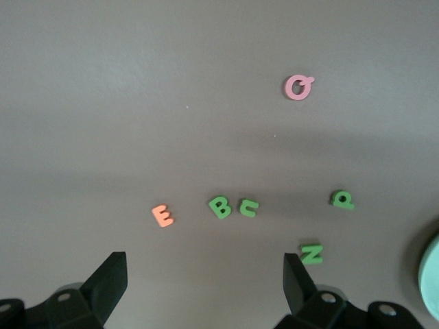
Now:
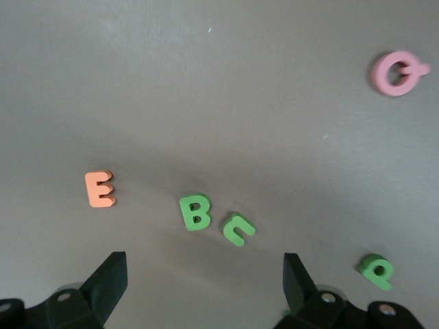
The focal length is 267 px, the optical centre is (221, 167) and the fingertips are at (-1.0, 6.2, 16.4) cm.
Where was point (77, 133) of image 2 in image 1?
[138, 190]
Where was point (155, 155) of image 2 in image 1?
[185, 184]
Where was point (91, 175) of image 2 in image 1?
[155, 209]
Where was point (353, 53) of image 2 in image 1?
[269, 84]
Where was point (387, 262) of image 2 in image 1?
[345, 192]
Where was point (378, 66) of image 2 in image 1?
[285, 87]
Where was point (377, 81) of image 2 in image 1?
[288, 94]
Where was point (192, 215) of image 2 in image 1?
[219, 209]
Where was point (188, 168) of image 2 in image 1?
[206, 184]
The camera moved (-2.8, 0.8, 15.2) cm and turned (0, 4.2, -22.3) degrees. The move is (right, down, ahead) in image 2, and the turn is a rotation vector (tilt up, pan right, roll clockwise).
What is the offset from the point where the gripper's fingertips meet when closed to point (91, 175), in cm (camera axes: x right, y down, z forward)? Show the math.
Match in image 1: (155, 209)
Lens distortion: small
Without the rotation = (155, 209) rotated by (0, -4.2, 22.3) degrees = (123, 177)
Shift in x = 123 − 91 = 32 px
Pixels from centre = 123 − 221 = -98 px
Depth = (focal length × move right − pixels from centre × move ahead) ÷ shift = (267 × (-2.8) − (-98) × 15.2) ÷ 32 = (-747.6 − (-1489.6)) ÷ 32 = 742 ÷ 32 = 23.2 cm
Right of the camera = (x − centre x) × depth ÷ focal length = (91 − 221) × 23.2 ÷ 267 = -11.3 cm
Down from the camera = (y − centre y) × depth ÷ focal length = (175 − 167) × 23.2 ÷ 267 = 0.7 cm
From the fingertips = (right, down, depth) − fingertips = (-11.3, 0.7, 23.2) − (-1.0, 6.2, 16.4) = (-10.3, -5.5, 6.8) cm
Between the fingers? no
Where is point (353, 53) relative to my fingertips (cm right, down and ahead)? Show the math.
Match in image 1: (269, 84)
Lens distortion: small
Without the rotation = (269, 84) rotated by (0, -4.2, 22.3) degrees = (277, 106)
Shift in x = 277 − 353 = -76 px
Pixels from centre = 277 − 221 = 56 px
Depth = (focal length × move right − pixels from centre × move ahead) ÷ shift = (267 × (-2.8) − 56 × 15.2) ÷ (-76) = (-747.6 − 851.2) ÷ (-76) = -1598.8 ÷ (-76) = 21.0 cm
Right of the camera ≈ 10.5 cm
Down from the camera ≈ -9.2 cm
From the fingertips = (right, down, depth) − fingertips = (10.5, -9.2, 21.0) − (-1.0, 6.2, 16.4) = (11.5, -15.4, 4.6) cm
Between the fingers? no
